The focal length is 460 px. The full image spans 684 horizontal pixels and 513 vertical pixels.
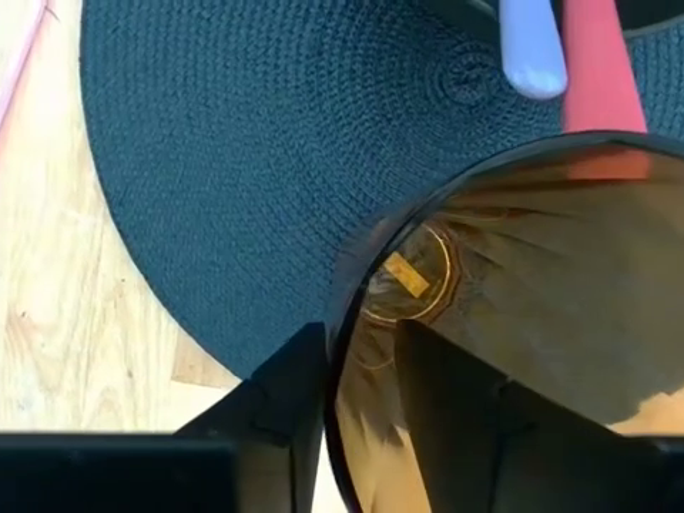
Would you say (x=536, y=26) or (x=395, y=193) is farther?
(x=395, y=193)

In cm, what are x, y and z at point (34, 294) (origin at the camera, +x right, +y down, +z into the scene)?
(-16.4, 2.0, 23.4)

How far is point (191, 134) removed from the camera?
22.5cm

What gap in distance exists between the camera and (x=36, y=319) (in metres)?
0.235

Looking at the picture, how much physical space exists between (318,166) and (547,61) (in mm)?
122

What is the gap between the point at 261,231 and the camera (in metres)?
0.231

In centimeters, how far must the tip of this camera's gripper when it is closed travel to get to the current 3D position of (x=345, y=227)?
12.8

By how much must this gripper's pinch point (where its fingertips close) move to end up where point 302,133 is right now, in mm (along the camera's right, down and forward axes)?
(-23, -80, 117)

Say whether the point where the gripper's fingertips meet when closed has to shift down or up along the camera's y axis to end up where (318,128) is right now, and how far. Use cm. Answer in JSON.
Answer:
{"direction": "up", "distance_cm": 8.2}

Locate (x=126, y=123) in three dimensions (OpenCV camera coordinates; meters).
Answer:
(-0.108, -0.067, 0.223)

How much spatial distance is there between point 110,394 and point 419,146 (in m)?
0.209

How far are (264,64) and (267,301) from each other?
0.385 ft

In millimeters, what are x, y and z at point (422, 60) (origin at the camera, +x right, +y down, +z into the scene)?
(38, -95, 225)

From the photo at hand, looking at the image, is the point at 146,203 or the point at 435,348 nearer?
the point at 435,348

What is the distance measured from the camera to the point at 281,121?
22.6cm

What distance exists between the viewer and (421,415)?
3.50 inches

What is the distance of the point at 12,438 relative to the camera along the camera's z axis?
0.110 ft

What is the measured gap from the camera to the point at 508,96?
0.228 m

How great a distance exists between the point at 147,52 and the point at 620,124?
0.672 ft

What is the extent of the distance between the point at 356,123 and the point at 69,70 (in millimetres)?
147

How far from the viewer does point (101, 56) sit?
0.718 ft

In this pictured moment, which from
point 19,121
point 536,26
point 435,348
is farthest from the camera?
point 19,121

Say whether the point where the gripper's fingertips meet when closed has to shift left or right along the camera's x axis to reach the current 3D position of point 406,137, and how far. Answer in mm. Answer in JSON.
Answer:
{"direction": "right", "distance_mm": 28}

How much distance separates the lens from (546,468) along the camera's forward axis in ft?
0.162

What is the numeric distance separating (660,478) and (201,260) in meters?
0.218

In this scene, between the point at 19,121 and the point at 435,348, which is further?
the point at 19,121

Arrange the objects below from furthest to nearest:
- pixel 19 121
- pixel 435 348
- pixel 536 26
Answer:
pixel 19 121
pixel 536 26
pixel 435 348
